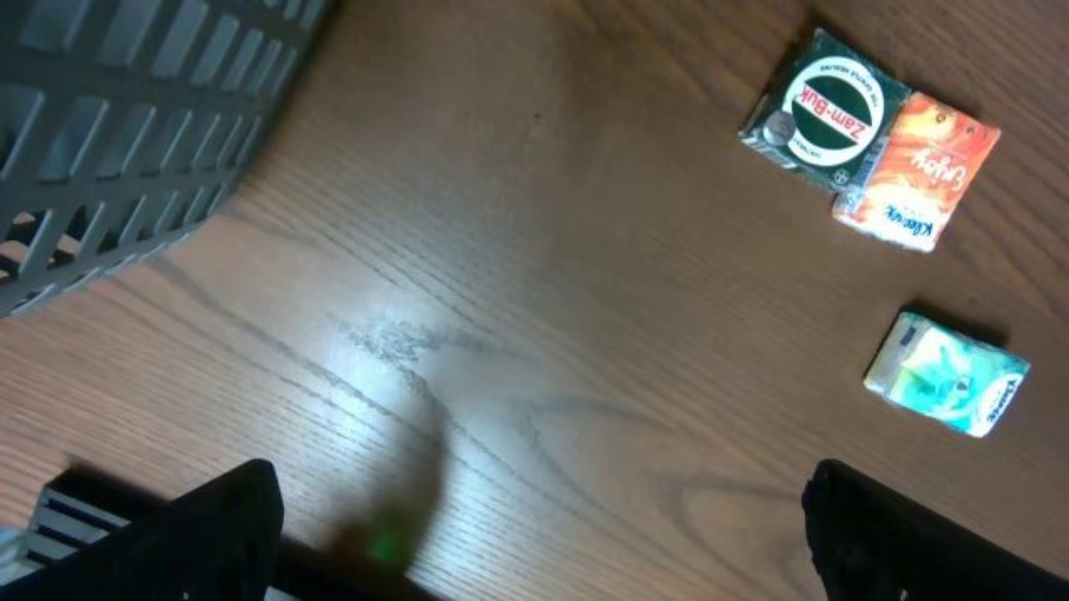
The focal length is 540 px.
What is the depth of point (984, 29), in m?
0.304
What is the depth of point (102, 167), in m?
0.170
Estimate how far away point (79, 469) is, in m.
0.347
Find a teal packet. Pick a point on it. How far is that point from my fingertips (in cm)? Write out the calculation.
Where the fingertips would meet: pixel (533, 493), depth: about 9.5 cm
Teal packet: pixel (941, 374), depth: about 31.8 cm
Forward = object depth - fingertip depth = 31.8 - 9.5 = 22.3 cm
Right of the fingertips: about 23.9 cm
Down from the fingertips: about 0.9 cm
Distance = sqrt(forward^2 + right^2 + down^2) = sqrt(22.3^2 + 23.9^2 + 0.9^2) = 32.7 cm
